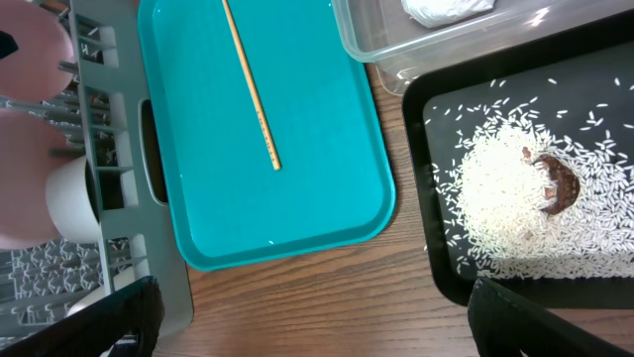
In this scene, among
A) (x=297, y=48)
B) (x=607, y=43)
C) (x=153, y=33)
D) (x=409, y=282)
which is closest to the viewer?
(x=607, y=43)

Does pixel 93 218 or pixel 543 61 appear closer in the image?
pixel 543 61

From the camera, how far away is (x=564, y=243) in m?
0.246

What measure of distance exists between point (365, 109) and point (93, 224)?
0.330m

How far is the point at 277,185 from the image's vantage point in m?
0.373

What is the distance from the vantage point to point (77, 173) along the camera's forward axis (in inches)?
14.42

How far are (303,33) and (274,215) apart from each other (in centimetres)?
20.8

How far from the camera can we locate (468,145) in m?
0.277

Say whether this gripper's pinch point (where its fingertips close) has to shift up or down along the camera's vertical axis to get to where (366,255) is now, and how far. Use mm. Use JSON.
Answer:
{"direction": "down", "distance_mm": 44}

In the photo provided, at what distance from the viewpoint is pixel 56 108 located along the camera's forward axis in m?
0.447

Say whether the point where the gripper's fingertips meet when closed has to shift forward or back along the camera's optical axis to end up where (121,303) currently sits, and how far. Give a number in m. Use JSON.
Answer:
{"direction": "back", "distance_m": 0.018}

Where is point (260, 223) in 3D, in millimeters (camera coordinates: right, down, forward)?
(-65, 56, 386)

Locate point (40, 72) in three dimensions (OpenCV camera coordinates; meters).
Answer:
(-0.315, -0.120, 0.366)

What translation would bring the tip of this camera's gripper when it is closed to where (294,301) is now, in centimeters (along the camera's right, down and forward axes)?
(-2.2, 10.8, 27.3)

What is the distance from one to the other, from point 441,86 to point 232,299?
1.135ft

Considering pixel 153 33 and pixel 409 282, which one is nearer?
pixel 409 282

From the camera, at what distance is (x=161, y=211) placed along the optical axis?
17.12 inches

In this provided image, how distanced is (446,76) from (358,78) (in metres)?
0.092

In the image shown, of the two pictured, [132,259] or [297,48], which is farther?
[132,259]

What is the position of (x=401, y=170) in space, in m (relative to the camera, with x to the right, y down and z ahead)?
(0.083, -0.007, 0.307)

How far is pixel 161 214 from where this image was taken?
0.434 metres

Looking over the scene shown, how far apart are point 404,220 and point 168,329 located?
33.4cm

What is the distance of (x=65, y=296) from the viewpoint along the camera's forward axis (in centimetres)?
51.1

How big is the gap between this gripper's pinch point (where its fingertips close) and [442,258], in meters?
0.225

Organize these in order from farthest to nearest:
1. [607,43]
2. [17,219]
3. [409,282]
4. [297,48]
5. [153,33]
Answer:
[153,33] > [17,219] > [297,48] > [409,282] > [607,43]

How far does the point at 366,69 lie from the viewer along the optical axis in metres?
0.319

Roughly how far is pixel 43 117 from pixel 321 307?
0.473 m
